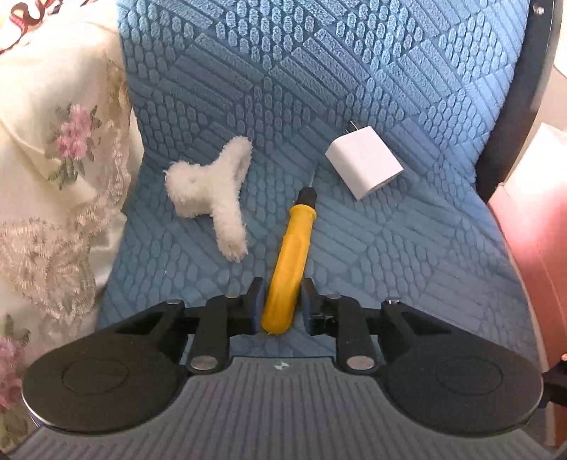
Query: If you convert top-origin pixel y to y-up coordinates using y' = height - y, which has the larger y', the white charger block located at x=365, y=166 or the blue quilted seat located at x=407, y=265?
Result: the white charger block
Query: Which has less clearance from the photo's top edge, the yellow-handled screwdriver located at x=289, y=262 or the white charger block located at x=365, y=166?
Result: the white charger block
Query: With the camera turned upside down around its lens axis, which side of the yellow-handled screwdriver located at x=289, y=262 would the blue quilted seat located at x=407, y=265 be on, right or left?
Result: left
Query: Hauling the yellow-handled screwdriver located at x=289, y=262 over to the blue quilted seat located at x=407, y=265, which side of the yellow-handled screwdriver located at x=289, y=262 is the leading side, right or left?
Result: right
